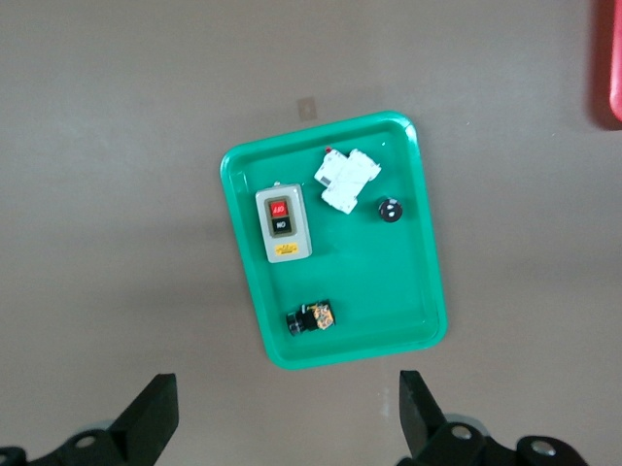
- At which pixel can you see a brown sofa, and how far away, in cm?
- No brown sofa in view
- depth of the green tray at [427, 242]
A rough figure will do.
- 50 centimetres
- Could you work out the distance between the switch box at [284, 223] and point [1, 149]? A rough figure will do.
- 44 centimetres
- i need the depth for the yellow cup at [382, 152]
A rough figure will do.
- No yellow cup in view
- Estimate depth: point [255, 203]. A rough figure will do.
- 53 centimetres
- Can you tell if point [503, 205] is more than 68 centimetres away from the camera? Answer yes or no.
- No
